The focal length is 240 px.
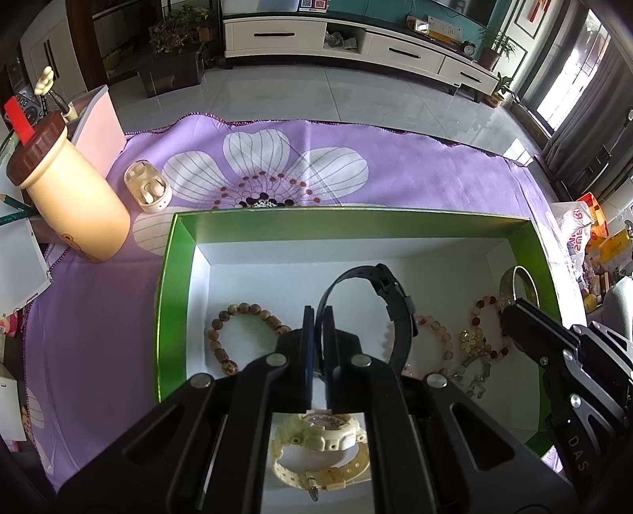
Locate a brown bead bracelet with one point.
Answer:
[237,336]

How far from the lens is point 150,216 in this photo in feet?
0.635

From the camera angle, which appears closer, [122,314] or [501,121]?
[122,314]

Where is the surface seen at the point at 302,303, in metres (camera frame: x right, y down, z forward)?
(-0.010, 0.039, 0.177)

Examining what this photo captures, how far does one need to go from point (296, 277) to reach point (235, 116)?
3.503 ft

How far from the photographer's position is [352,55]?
1.167 meters

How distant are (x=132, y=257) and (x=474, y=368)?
12.68 inches

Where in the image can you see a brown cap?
(38,149)

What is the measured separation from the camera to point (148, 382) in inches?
5.22

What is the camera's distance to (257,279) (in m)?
0.180

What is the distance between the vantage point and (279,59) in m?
1.182

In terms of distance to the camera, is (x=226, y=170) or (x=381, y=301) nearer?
(x=381, y=301)

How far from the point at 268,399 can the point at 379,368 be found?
0.125ft

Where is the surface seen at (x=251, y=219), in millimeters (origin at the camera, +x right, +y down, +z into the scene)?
(-36, -17, 129)

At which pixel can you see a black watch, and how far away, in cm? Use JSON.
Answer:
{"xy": [390, 300], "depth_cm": 12.9}

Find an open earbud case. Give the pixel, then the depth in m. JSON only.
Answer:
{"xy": [148, 188], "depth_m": 0.190}

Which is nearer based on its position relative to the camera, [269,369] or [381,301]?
[269,369]

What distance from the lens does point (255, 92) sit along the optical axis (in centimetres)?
106.0

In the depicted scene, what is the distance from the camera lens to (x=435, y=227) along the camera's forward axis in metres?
0.155

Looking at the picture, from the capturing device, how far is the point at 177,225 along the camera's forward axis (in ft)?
0.382

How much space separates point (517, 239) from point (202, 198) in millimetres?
302

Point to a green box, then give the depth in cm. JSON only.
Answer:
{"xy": [180, 253], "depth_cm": 12.2}

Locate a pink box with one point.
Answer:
[99,126]
